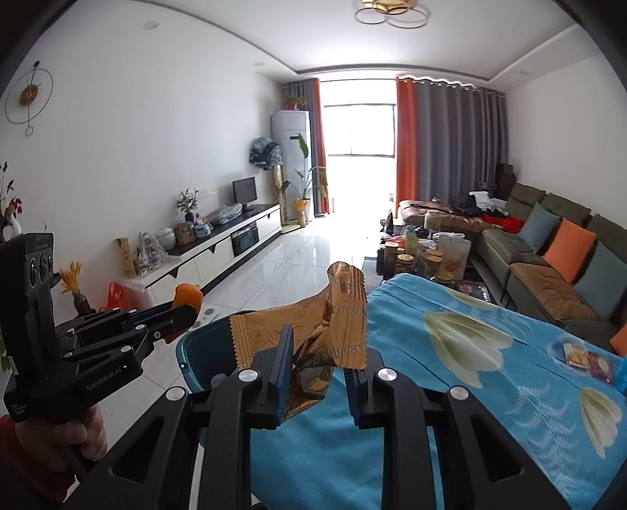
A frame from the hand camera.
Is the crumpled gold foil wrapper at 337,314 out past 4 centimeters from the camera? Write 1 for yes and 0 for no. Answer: 1
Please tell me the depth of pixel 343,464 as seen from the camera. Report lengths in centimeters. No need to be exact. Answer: around 17 centimeters
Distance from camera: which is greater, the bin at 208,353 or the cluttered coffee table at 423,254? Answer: the cluttered coffee table
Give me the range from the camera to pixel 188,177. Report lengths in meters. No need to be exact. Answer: around 1.89 meters
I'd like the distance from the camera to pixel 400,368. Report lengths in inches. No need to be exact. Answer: around 11 inches
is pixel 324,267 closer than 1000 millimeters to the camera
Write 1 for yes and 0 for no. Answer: 0
